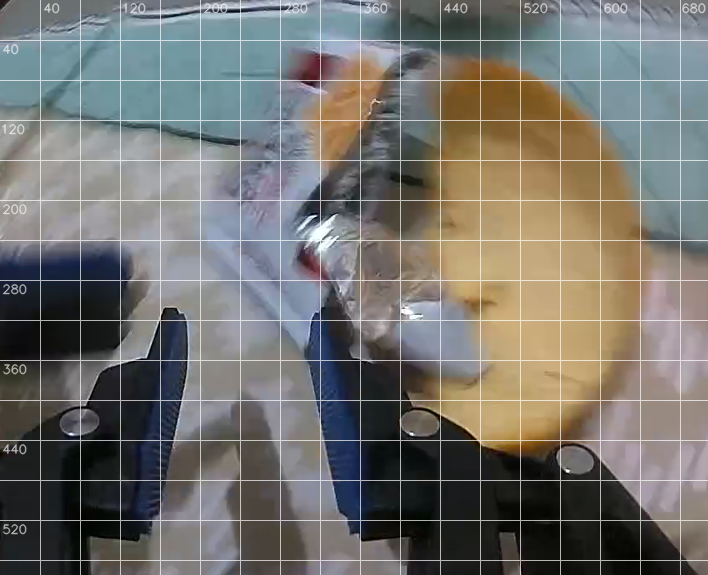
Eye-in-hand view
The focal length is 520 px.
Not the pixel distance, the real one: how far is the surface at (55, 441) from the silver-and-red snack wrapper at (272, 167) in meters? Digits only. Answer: 0.102
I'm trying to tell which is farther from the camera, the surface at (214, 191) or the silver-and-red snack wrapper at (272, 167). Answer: surface at (214, 191)
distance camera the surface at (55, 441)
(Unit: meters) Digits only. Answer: 0.069
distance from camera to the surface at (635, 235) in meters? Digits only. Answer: 0.107
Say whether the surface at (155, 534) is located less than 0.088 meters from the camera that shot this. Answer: No.
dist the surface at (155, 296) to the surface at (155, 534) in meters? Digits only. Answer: 0.086
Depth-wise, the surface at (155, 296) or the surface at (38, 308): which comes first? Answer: surface at (38, 308)
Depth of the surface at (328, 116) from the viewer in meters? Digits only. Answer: 0.137
